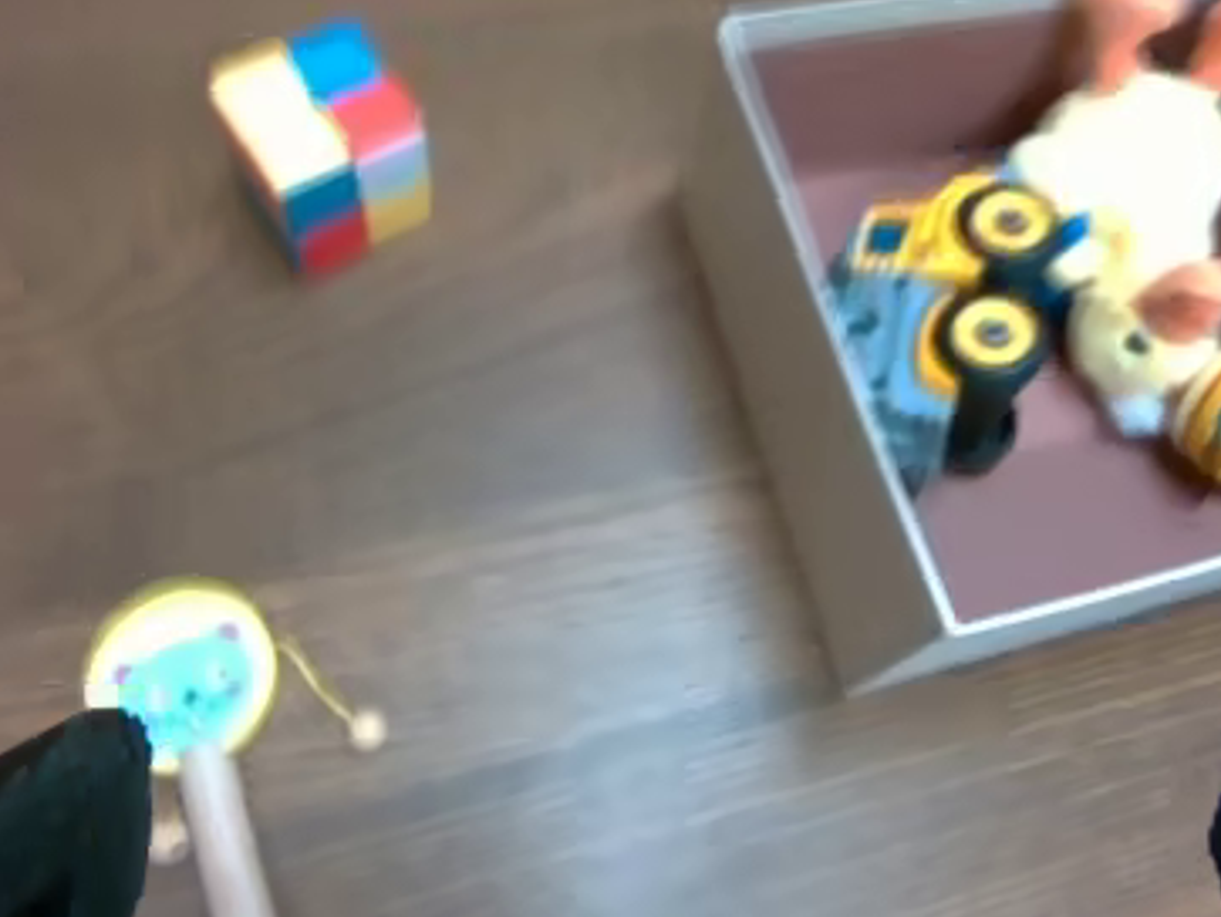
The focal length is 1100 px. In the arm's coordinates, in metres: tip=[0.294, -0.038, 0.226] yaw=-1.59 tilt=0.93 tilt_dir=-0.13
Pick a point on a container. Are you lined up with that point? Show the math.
Container: at (790, 409)
Where the gripper would land, going straight down: (554, 873)
Gap right in the picture ≈ 0.061 m
Gap up in the picture ≈ 0.126 m
Picture right, in the arm's axes = (cos(yaw), sin(yaw)) = (cos(-1.59), sin(-1.59)) = (-0.019, -1.000)
Picture up, in the arm's axes = (-sin(yaw), cos(yaw)) = (1.000, -0.019)
Move = gap right × picture right + gap up × picture up = 0.061 × (-0.019, -1.000) + 0.126 × (1.000, -0.019) = (0.125, -0.063) m
Goal = tip + move = (0.294, -0.038) + (0.125, -0.063) = (0.419, -0.101) m
Length of the move = √(0.125² + (-0.063)²) = 0.140 m
Lined up (within 0.02 m)? 0.140 ≥ 0.02, so no
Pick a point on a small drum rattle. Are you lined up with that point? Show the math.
Small drum rattle: at (187, 679)
Where the gripper would land, going straight down: (554, 873)
Gap right in the picture ≈ -0.104 m
Gap up in the picture ≈ 0.046 m
Picture right, in the arm's axes = (cos(yaw), sin(yaw)) = (cos(-1.59), sin(-1.59)) = (-0.019, -1.000)
Picture up, in the arm's axes = (-sin(yaw), cos(yaw)) = (1.000, -0.019)
Move = gap right × picture right + gap up × picture up = -0.104 × (-0.019, -1.000) + 0.046 × (1.000, -0.019) = (0.048, 0.103) m
Goal = tip + move = (0.294, -0.038) + (0.048, 0.103) = (0.342, 0.065) m
Length of the move = √(0.048² + 0.103²) = 0.114 m
Lined up (within 0.02 m)? 0.114 ≥ 0.02, so no
